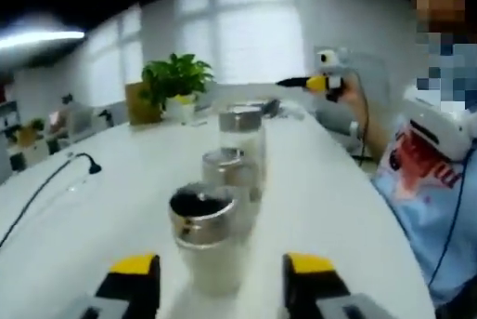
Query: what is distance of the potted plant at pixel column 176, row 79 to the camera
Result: The depth is 87.8 centimetres.
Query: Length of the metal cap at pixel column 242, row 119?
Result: Estimated 5.2 centimetres.
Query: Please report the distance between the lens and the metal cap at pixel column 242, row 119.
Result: It's about 22.7 centimetres away.
